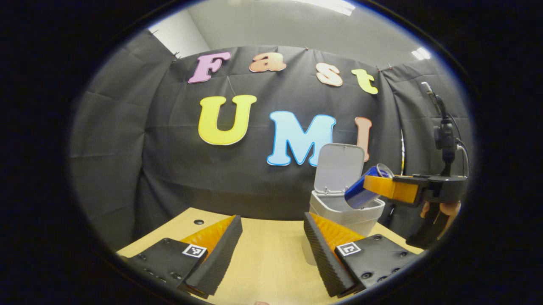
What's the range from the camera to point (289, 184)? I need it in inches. 29.5
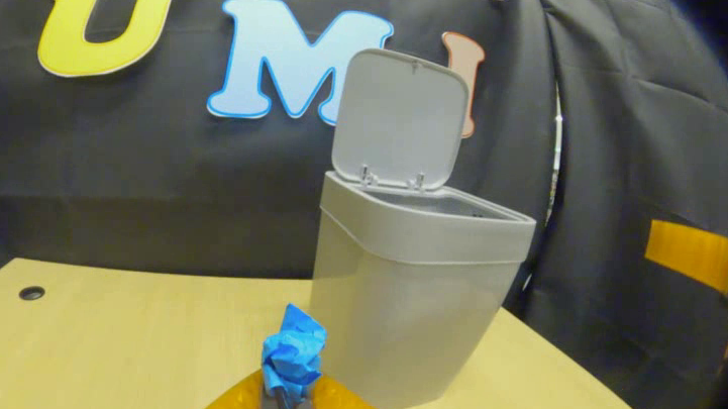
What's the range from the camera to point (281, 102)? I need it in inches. 25.0
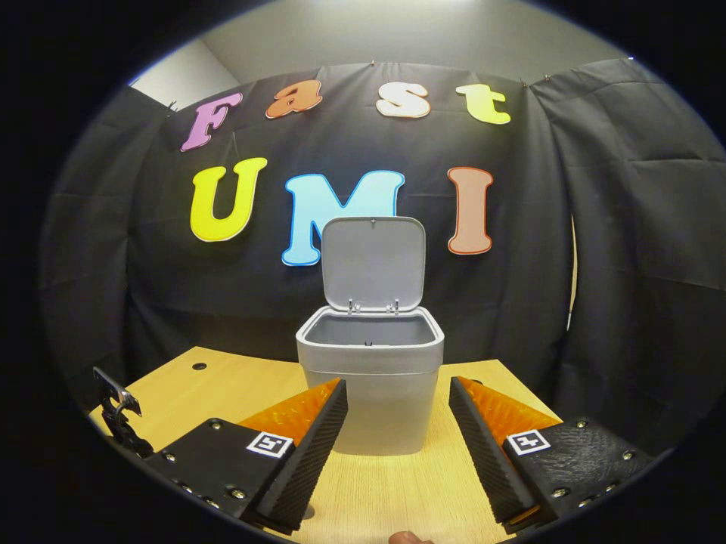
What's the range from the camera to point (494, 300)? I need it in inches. 26.8
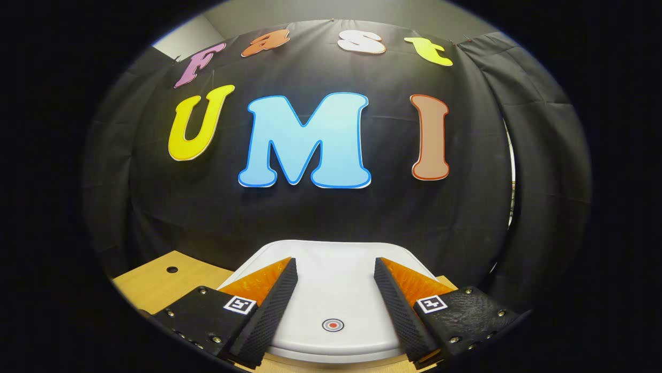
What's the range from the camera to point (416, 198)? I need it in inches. 17.5
